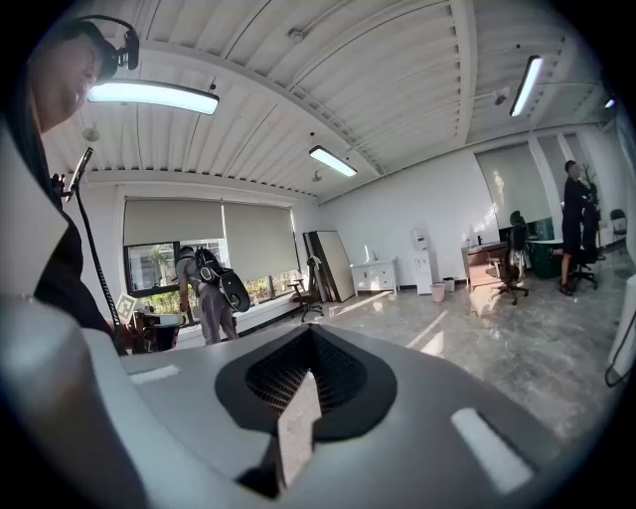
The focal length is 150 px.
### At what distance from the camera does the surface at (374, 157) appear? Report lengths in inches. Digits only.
110.6

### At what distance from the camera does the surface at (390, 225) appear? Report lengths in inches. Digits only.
136.4

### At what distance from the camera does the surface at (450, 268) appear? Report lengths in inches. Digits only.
102.7

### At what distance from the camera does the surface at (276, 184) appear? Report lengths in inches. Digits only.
130.8

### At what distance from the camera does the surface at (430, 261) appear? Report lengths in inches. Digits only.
114.1

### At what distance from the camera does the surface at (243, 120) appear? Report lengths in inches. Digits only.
56.4

